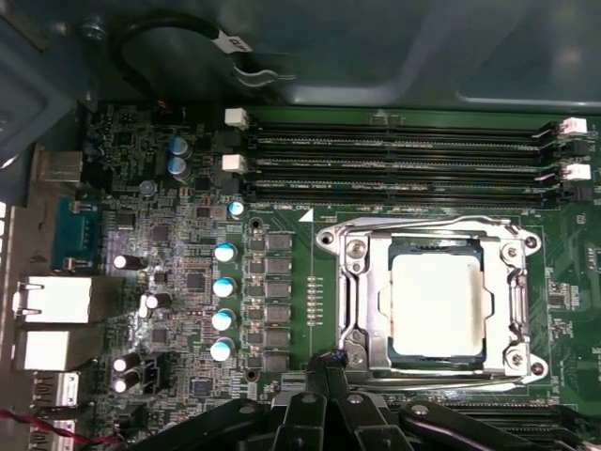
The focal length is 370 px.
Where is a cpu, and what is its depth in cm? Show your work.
Position in the image: (434, 304)
Edge pixels: (441, 253), (441, 356)
Size in pixels = 356 - 253 = 103 px
Physical size: about 4.4 cm
Depth = focal length * physical size / size in pixels = 370 * 4.4 / 103 = 15.8 cm
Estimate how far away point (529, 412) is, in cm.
16.0
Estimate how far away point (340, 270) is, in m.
0.164
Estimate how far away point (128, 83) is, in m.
0.154
